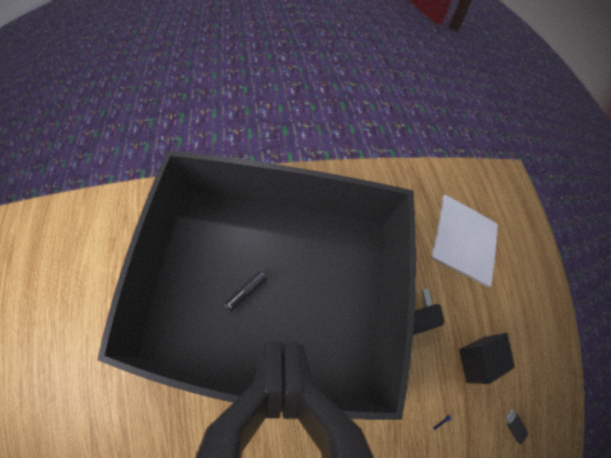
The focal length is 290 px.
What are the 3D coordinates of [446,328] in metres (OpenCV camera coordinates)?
(0.149, 0.103, 0.272)

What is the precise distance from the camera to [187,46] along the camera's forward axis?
59.60 inches

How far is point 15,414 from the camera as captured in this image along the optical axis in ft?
0.528

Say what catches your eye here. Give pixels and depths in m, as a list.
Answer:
- block (486, 359): 0.225 m
- plug (428, 314): 0.253 m
- battery (245, 291): 0.251 m
- tile (465, 241): 0.312 m
- bin (307, 294): 0.268 m

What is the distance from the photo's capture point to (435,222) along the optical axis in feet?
1.058

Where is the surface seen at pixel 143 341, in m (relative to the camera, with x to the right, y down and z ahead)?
(-0.147, 0.106, 0.228)

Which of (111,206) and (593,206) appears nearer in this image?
(111,206)

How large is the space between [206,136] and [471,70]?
6.577ft

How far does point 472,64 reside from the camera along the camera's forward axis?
185.3 cm

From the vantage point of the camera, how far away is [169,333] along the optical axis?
9.26 inches

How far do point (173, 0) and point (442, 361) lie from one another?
2.959 meters

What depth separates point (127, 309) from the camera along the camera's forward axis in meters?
0.199

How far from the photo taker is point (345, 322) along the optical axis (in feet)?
0.858

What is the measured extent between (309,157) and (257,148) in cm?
22.6

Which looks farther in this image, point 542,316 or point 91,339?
point 542,316

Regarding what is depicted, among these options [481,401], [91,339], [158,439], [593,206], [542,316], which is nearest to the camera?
[158,439]

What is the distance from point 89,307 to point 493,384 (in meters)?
0.441

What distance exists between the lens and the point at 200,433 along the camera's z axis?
0.205 m
